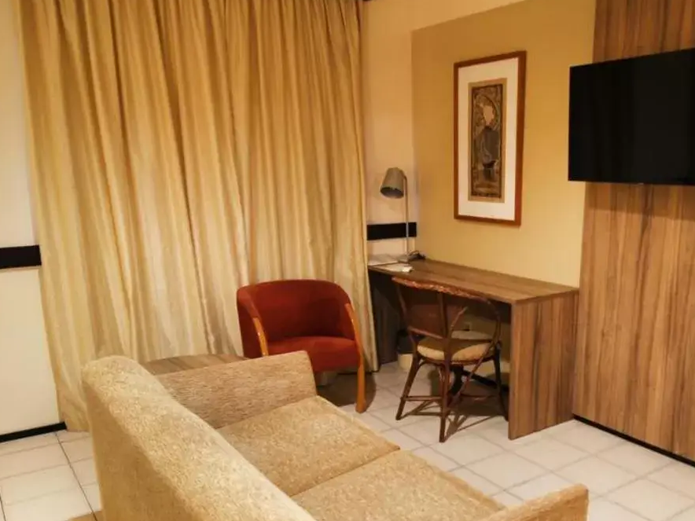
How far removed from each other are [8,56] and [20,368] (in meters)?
1.56

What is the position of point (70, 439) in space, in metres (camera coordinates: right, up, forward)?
(-1.47, -0.99, 3.67)

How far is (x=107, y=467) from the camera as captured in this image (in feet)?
7.12

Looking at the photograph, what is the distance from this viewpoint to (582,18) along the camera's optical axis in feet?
10.7

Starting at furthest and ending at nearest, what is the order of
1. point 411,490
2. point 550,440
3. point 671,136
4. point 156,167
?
point 156,167 → point 550,440 → point 671,136 → point 411,490

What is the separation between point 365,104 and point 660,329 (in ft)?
8.37

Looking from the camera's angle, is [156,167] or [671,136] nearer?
[671,136]

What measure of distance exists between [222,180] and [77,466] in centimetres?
175

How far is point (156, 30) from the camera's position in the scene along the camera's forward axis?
148 inches

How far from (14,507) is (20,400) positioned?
862 millimetres

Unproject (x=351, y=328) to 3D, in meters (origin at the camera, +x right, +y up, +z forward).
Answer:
(0.05, -0.42, 3.84)

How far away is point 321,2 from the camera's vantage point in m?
4.20

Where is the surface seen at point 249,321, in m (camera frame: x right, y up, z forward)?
(-0.53, -0.36, 3.74)

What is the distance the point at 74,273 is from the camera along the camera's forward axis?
3.66 m

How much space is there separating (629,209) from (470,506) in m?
1.92

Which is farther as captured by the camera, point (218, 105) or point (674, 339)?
point (218, 105)

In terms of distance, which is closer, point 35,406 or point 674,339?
point 674,339

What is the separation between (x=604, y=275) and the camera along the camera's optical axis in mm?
3212

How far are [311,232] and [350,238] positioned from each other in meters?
0.26

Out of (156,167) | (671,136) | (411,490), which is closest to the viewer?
(411,490)

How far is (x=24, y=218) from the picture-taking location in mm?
3661

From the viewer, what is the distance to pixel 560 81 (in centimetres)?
342

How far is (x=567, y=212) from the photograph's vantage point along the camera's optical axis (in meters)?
3.44
